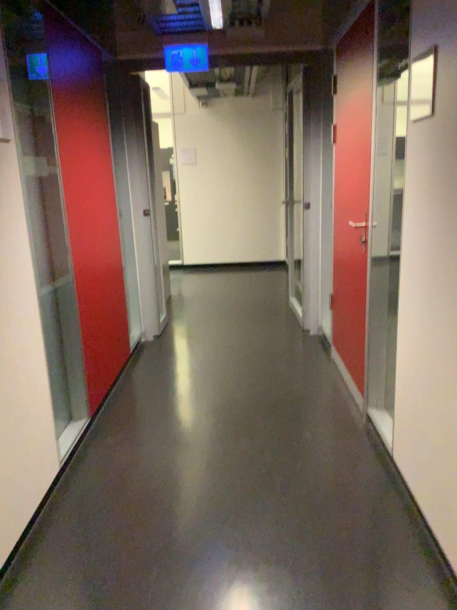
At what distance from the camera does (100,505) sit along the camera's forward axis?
214 cm

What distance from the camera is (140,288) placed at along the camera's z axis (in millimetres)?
4270

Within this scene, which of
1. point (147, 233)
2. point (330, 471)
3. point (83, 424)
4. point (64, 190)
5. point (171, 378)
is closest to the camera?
point (330, 471)

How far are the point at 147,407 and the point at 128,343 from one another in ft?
3.41

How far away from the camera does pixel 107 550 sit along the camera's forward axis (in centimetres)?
187

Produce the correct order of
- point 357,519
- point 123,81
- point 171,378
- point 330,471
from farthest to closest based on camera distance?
point 123,81 > point 171,378 > point 330,471 > point 357,519

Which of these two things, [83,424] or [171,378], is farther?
[171,378]

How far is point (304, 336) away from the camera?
166 inches

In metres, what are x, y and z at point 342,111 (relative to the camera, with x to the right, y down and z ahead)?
(0.66, -1.07, 2.91)

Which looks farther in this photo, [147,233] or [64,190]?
[147,233]

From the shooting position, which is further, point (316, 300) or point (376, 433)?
point (316, 300)

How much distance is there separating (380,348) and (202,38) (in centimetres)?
260

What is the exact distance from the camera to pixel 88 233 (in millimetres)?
2883

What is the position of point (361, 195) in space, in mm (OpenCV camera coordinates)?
(757, -579, 2854)

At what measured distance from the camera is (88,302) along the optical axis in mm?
2844

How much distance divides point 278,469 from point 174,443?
574mm

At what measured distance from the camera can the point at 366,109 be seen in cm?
262

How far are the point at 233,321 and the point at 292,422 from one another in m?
2.02

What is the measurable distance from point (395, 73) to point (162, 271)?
312 centimetres

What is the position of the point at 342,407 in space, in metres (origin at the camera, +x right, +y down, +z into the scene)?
(0.66, 0.63, 2.92)

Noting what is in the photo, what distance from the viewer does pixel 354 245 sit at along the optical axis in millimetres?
2971

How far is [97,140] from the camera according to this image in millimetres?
3037

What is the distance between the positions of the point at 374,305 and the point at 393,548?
44.3 inches
